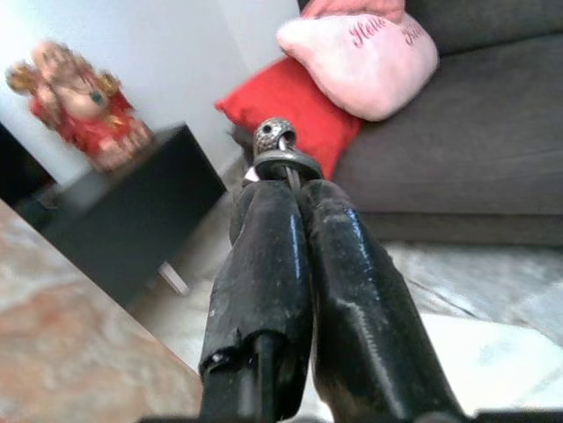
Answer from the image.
Q1. From where the camera is, is the spot at (428,263) the more distant one compared to the spot at (345,33)? Return a boolean.
A1. true

Q2. Of the spot at (8,250) and the spot at (482,400), which lies nearer to the camera?
A2. spot at (8,250)

Q3. If I'm looking through this camera, how far away is the spot at (453,126)? [millimeters] Just the number.
A3. 818

Q4. The spot at (512,334): less than 2000 mm from camera? Return a boolean.
A4. true

Q5. Distance of the spot at (530,367) from the lens? [millimeters] Just the number.
A5. 727

Q6. How far does the spot at (8,250) sit from the spot at (453,126)? [millimeters] Just the number.
A6. 863

